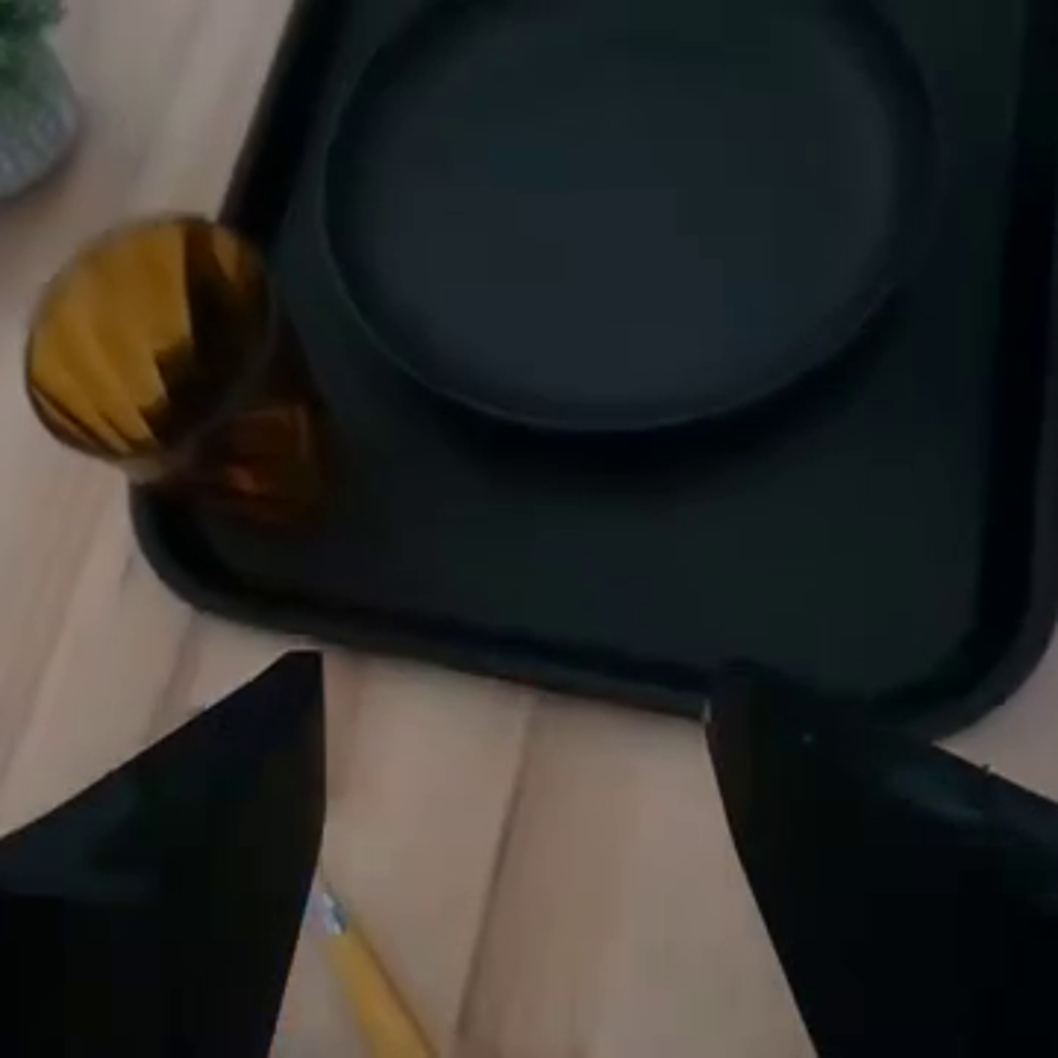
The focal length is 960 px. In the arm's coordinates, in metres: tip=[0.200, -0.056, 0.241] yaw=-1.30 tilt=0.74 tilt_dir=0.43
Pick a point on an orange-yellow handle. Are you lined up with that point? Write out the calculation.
Orange-yellow handle: pixel (374, 1003)
Going straight down, the gripper lands at: (577, 845)
Offset right in the picture ≈ -0.070 m
Offset up in the picture ≈ -0.051 m
Picture right, in the arm's axes = (cos(yaw), sin(yaw)) = (cos(-1.30), sin(-1.30)) = (0.267, -0.964)
Picture up, in the arm's axes = (-sin(yaw), cos(yaw)) = (0.964, 0.267)
Move = offset right * picture right + offset up * picture up = -0.070 * (0.267, -0.964) + (-0.051) * (0.964, 0.267) = (-0.068, 0.054) m
Goal = tip + move = (0.200, -0.056) + (-0.068, 0.054) = (0.132, -0.002) m
Length of the move = sqrt((-0.068)^2 + 0.054^2) = 0.087 m
Lined up (within 0.02 m)? 0.087 >= 0.02, so no
